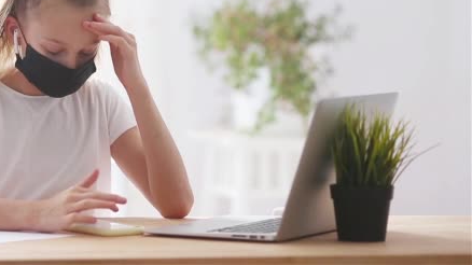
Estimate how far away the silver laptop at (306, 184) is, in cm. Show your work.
Edge pixels: (198, 238), (397, 92)
Real size ≈ 32.3 cm
Size in the image = √((397 - 198)² + (238 - 92)²) = 247 px
Focal length ≈ 1620 px
Distance from the camera = focal length · real size / size in the image = 1620 · 32.3 / 247 = 211.8 cm
